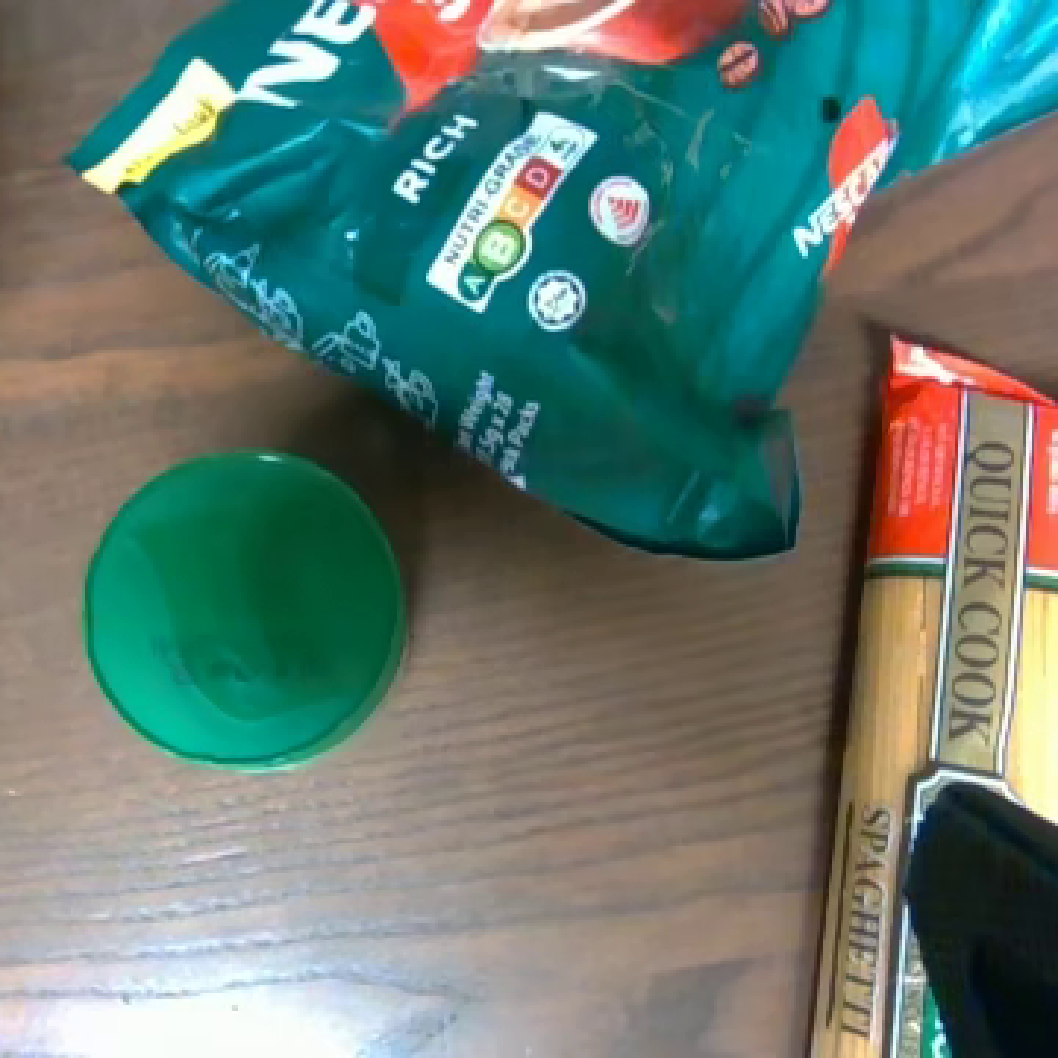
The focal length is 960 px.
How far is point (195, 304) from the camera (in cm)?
29.8
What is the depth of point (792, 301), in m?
0.234
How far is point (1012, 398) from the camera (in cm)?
25.3
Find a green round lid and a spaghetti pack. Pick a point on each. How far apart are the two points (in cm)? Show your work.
Green round lid: pixel (245, 606), depth ≈ 19.2 cm
Spaghetti pack: pixel (1035, 733), depth ≈ 23.0 cm
Gap across the image ≈ 19.0 cm
Depth gap = 23.0 − 19.2 = 3.8 cm
Total distance = √(gap across the image² + depth gap²) = √(19.0² + 3.8²) = 19.4 cm
